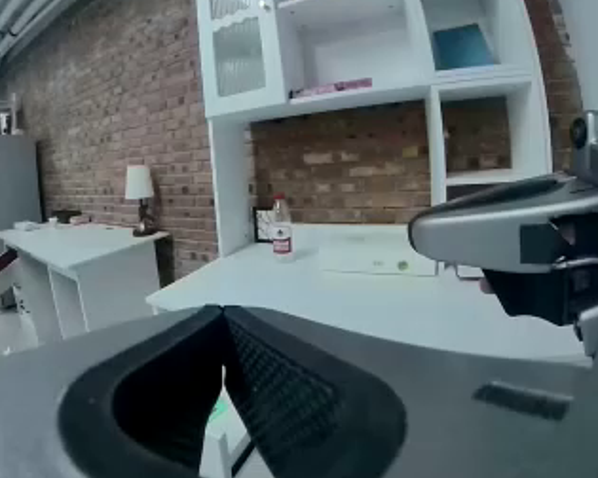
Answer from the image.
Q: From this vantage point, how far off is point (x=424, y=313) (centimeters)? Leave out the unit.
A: 65.3
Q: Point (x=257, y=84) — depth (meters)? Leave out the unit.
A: 0.806
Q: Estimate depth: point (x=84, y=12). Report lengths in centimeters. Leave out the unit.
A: 128.7
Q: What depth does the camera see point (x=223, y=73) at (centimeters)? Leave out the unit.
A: 82.5
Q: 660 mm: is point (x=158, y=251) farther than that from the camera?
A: yes
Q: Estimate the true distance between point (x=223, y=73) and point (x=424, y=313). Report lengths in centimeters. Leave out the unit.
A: 90.1
